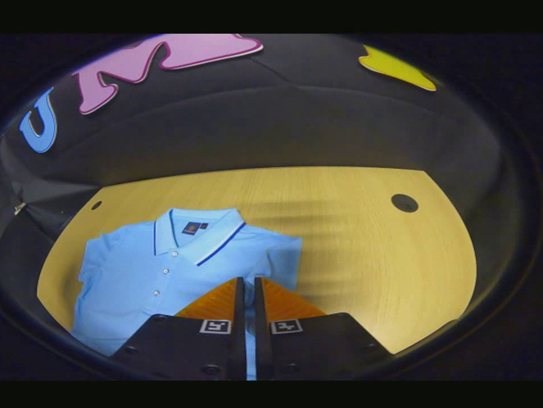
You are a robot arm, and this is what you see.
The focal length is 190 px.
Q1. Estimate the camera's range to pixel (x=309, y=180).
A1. 41.2 centimetres

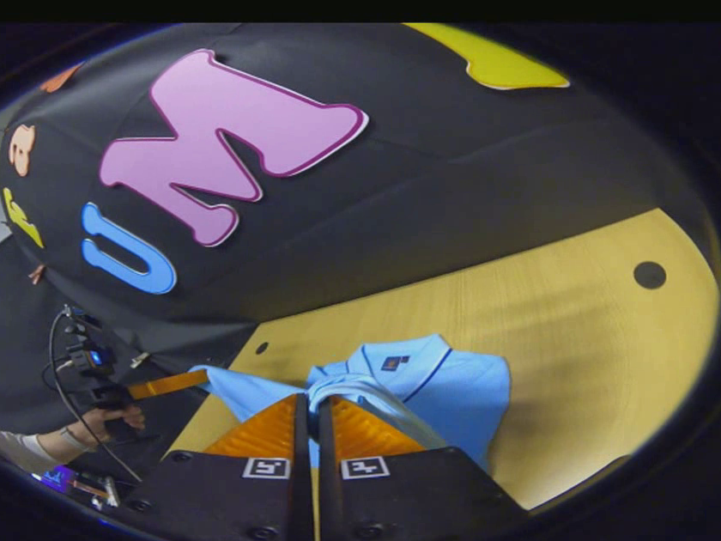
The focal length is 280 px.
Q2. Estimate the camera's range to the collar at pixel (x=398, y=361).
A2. 41.3 centimetres

